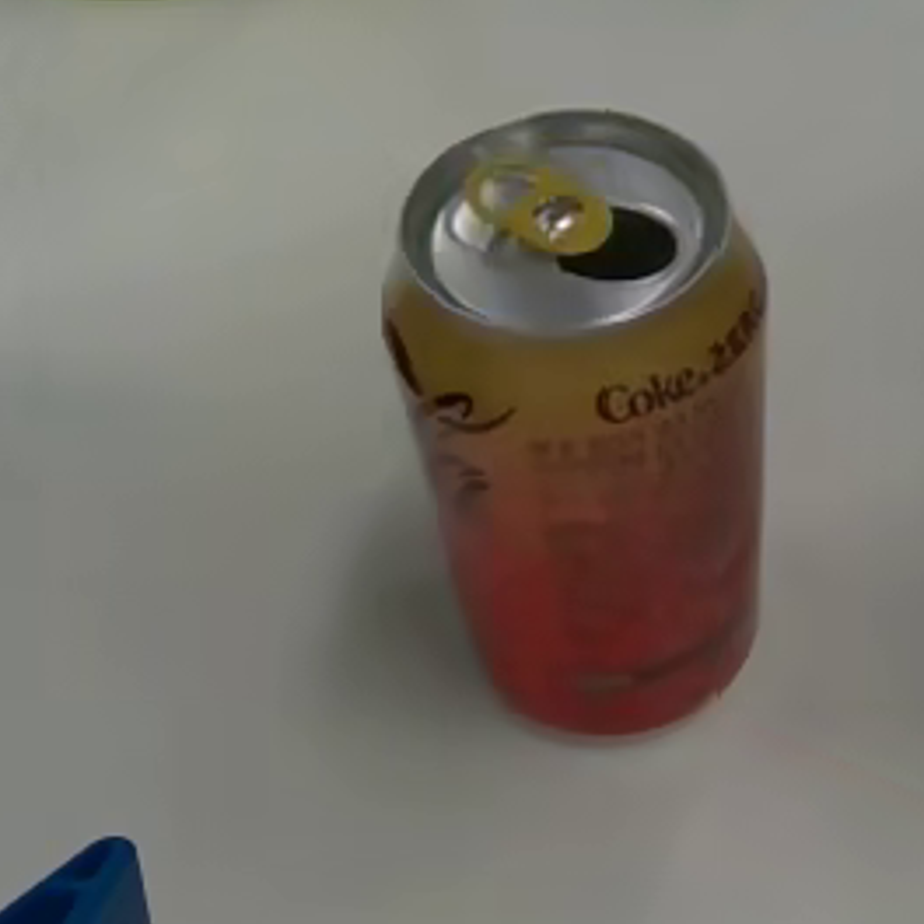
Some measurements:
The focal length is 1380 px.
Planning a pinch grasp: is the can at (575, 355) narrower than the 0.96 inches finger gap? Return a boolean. False
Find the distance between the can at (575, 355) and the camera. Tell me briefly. It's roughly 8.3 inches from the lens.
